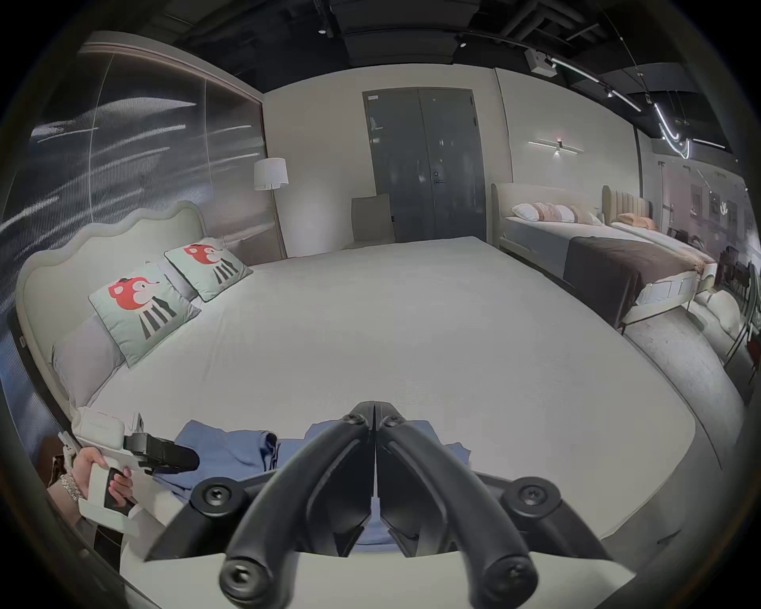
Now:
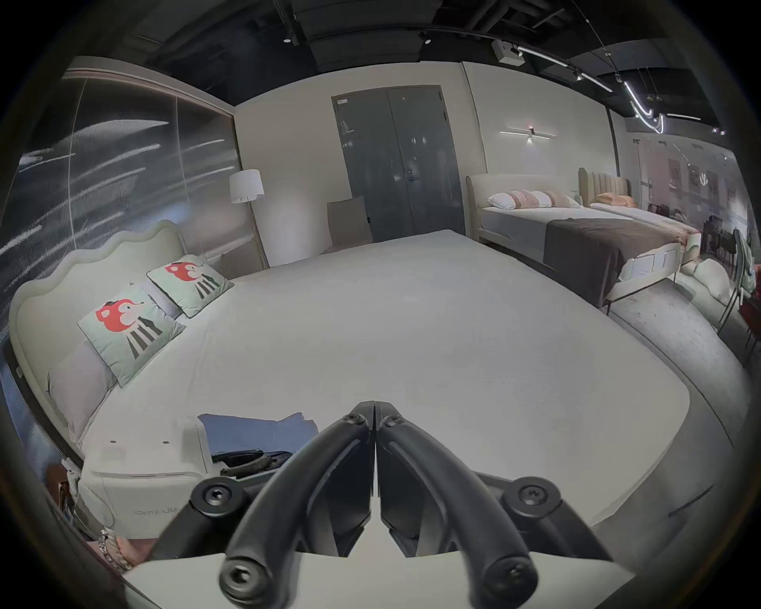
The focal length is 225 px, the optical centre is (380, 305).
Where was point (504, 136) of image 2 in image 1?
[532, 146]
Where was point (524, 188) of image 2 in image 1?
[548, 201]
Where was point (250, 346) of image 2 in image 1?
[270, 338]
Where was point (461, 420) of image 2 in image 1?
[491, 433]
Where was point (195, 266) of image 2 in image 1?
[214, 249]
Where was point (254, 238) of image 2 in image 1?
[275, 227]
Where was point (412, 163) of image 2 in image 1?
[439, 166]
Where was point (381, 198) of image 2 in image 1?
[405, 198]
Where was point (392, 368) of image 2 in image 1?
[422, 375]
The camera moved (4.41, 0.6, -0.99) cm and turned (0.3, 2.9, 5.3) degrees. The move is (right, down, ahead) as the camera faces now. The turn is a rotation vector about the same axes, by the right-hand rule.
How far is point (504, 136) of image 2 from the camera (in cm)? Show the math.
Same point in image 1: (532, 146)
Lens distortion: too large to triangulate
Estimated depth: about 228.7 cm
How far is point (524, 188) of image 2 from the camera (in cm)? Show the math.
Same point in image 1: (548, 201)
Lens distortion: too large to triangulate
Estimated depth: about 240.1 cm
